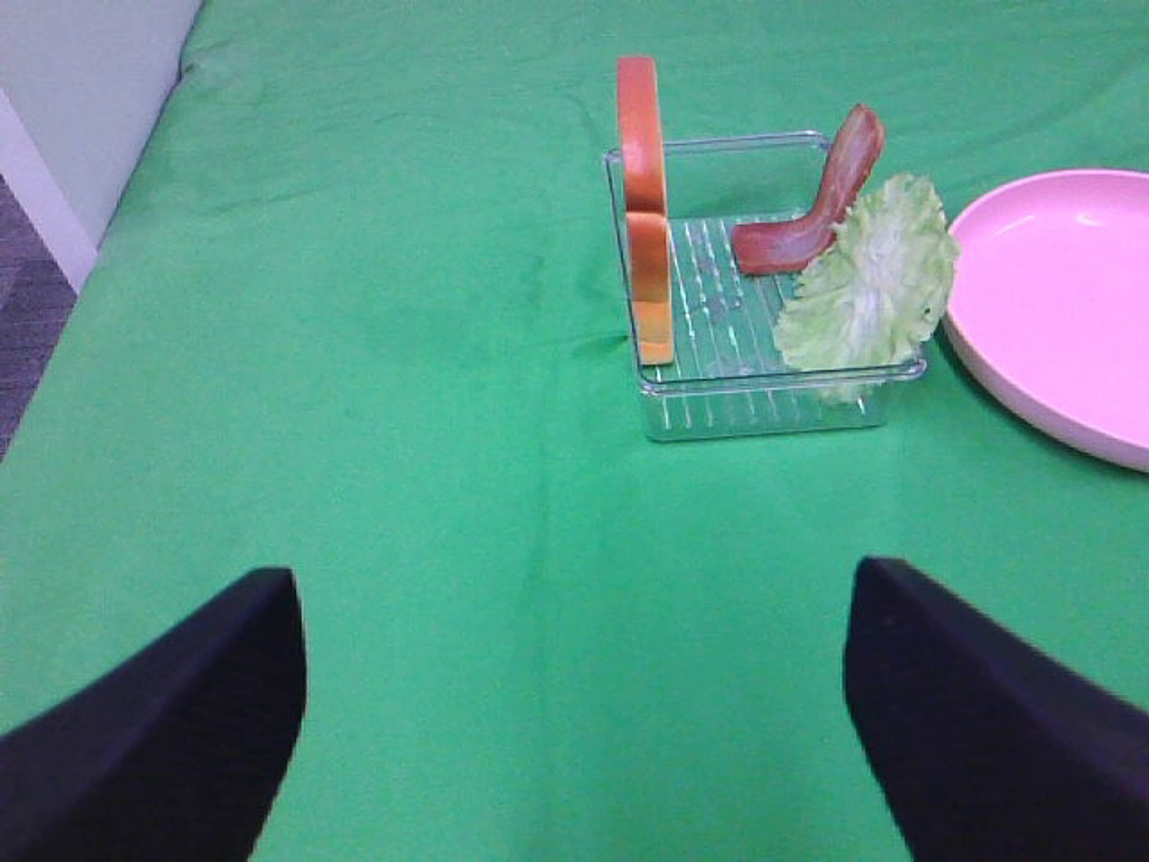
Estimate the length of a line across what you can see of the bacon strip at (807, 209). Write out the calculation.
Physical size ≈ 10.4 cm
Endpoints: (746, 271), (884, 133)
Size in the image = √((884 − 746)² + (271 − 133)²) = 195 px
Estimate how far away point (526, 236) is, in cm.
55.3
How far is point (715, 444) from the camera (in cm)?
44.3
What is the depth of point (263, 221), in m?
0.569
